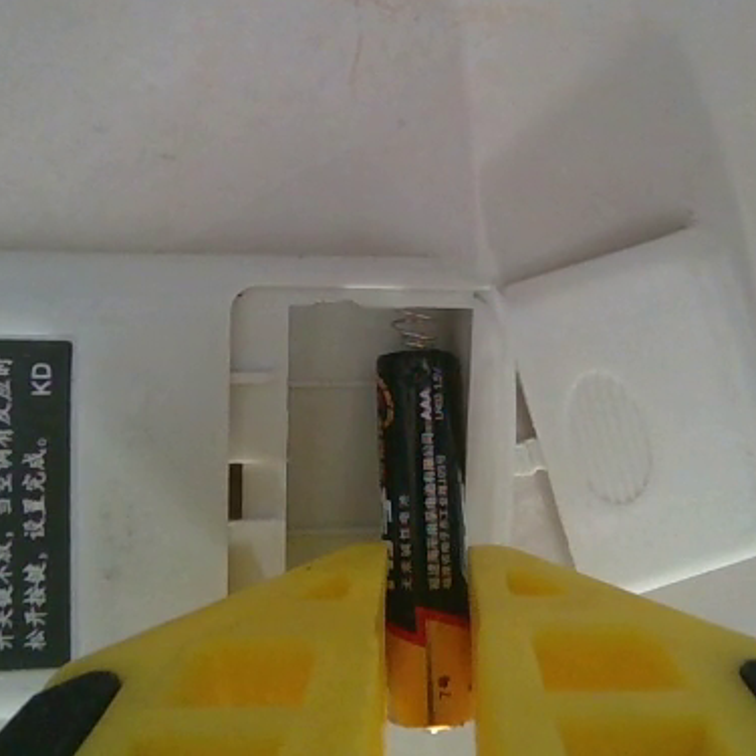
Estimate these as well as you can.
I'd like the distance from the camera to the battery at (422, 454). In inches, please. ~3.7 inches
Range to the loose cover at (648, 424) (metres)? ~0.110 metres
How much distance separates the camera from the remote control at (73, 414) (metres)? ~0.086 metres
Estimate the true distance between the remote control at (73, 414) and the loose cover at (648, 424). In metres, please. ~0.074 metres
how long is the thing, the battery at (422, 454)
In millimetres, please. ~42 millimetres
